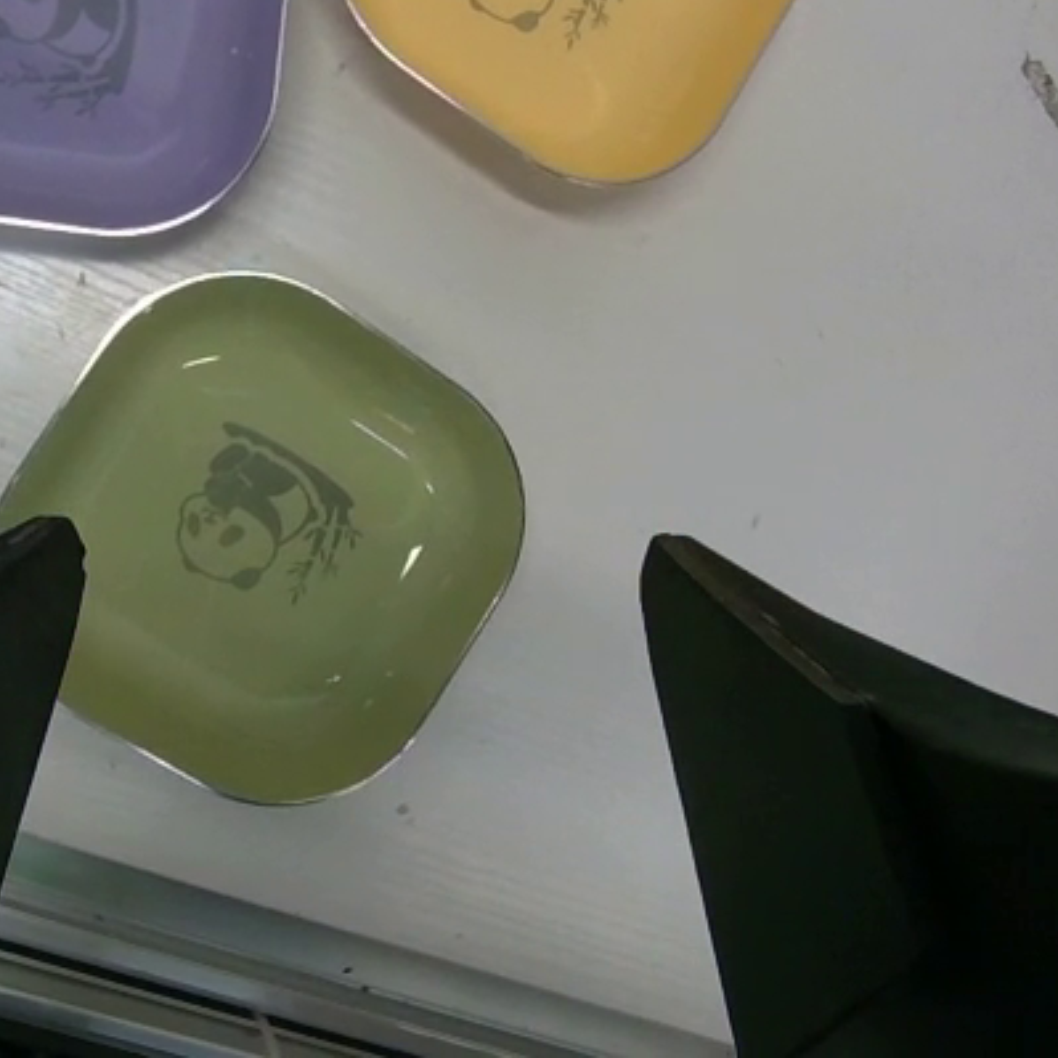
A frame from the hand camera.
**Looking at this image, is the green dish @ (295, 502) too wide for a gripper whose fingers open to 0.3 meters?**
nope

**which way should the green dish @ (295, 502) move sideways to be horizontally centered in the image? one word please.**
right

